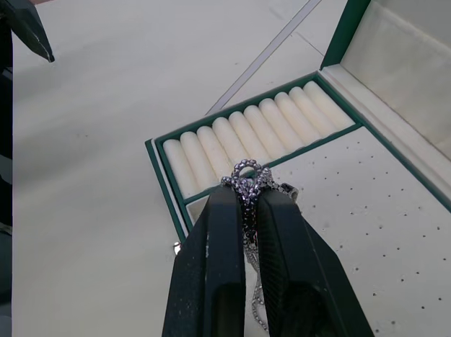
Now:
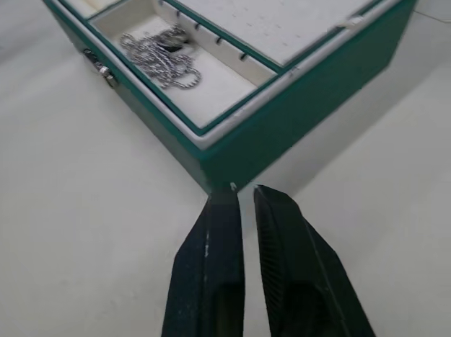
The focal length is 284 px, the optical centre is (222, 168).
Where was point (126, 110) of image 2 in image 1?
hidden
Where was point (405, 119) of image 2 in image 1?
out of view
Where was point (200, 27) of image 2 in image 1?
hidden
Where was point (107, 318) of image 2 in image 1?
out of view
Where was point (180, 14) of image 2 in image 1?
hidden
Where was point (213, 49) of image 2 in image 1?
hidden
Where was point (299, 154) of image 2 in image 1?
out of view
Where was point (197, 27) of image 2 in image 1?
hidden
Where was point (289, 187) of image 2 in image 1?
out of view
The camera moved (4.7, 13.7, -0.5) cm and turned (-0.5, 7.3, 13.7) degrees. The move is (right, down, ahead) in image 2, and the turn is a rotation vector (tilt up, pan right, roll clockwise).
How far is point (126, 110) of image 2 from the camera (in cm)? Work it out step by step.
Match in image 1: hidden, so can't triangulate
Estimated depth: about 22.3 cm
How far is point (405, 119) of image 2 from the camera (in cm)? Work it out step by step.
Match in image 1: out of view, so can't triangulate
Estimated depth: about 17.6 cm
